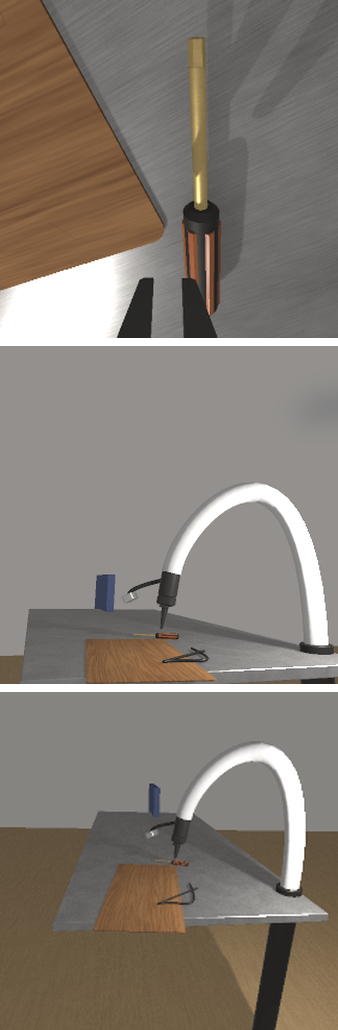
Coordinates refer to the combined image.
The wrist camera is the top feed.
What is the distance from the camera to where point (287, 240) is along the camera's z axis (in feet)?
0.515

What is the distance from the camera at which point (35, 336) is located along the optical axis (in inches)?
7.94

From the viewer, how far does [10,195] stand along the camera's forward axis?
13.8 cm

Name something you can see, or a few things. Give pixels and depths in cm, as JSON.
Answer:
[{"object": "screwdriver", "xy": [200, 211], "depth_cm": 12.9}]

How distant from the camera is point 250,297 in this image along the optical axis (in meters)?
0.182

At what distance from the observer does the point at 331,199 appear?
14.3 cm

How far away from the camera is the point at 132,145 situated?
0.417 feet

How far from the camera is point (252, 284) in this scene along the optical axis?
6.90 inches
